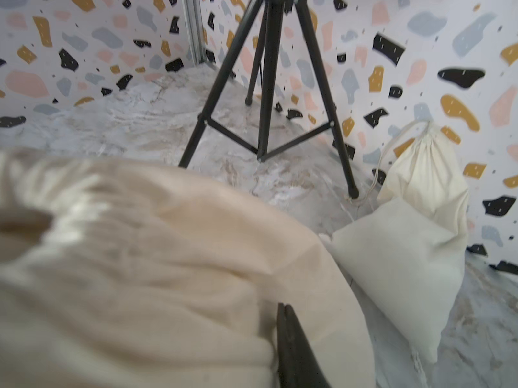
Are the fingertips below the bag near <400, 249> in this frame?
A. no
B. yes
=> B
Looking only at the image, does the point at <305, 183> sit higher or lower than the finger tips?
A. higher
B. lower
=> A
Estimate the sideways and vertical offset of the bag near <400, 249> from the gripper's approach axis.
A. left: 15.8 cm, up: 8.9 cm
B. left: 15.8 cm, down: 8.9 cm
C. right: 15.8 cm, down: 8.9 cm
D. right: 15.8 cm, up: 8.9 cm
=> C
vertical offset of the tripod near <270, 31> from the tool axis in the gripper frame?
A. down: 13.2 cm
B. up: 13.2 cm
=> B
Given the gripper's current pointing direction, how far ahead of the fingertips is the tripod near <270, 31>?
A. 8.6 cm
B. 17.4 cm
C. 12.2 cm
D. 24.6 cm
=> D
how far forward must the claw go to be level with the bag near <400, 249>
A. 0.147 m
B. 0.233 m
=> A
